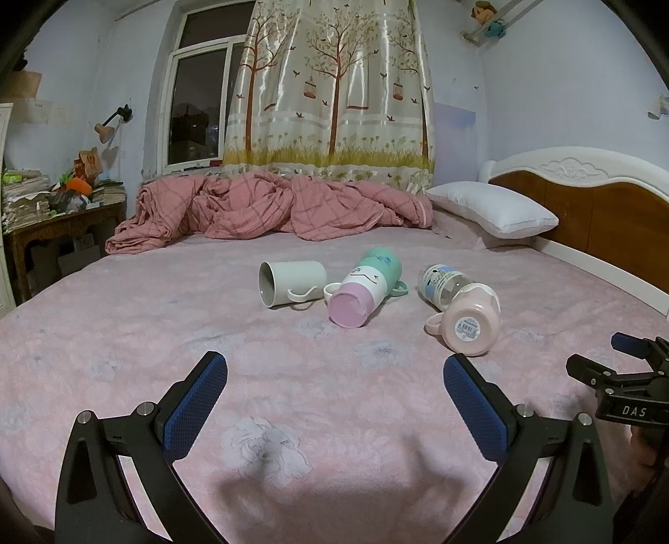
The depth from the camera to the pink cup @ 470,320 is two hundred ninety-three millimetres.
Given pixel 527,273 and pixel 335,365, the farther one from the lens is pixel 527,273.
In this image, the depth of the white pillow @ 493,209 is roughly eight hundred fifty millimetres.
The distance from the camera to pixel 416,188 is one thousand three hundred sixty-three millimetres.
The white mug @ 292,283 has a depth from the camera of four hundred thirty-nine millimetres.
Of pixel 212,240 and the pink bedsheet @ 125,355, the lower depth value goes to the pink bedsheet @ 125,355.
